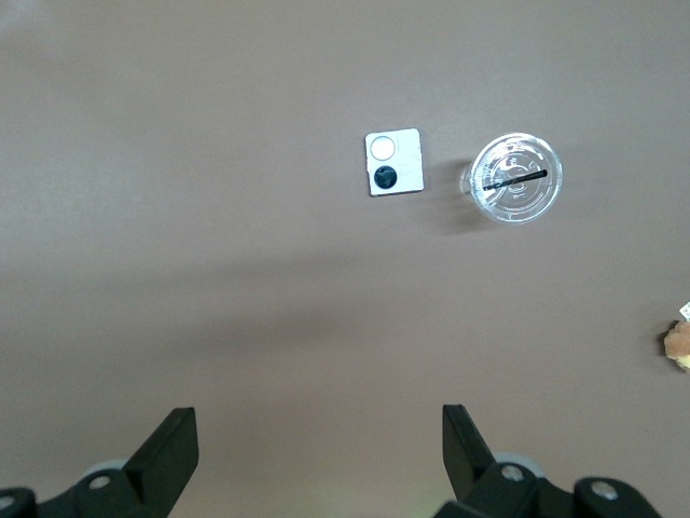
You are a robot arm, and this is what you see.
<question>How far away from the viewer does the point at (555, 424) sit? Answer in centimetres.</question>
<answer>63.6 centimetres.</answer>
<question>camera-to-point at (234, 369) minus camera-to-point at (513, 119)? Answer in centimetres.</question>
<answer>8.7 centimetres.</answer>
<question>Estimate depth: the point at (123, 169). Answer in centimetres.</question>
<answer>61.1 centimetres.</answer>
